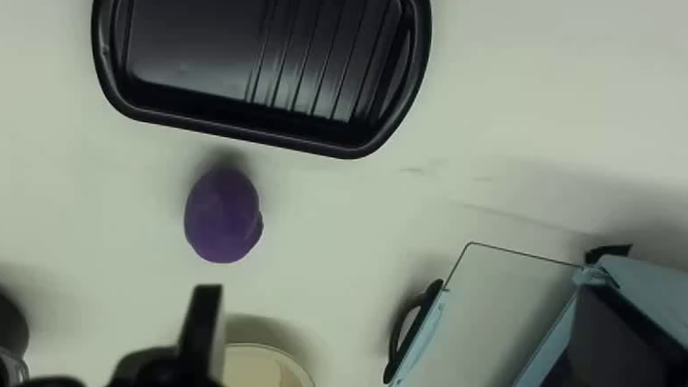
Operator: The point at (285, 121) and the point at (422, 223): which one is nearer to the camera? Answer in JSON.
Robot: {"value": "point at (285, 121)"}
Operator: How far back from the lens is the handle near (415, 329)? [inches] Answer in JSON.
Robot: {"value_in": 25.1}
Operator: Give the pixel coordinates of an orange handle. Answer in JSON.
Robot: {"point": null}
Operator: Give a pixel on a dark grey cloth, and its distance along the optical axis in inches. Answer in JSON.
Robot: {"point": null, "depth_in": null}
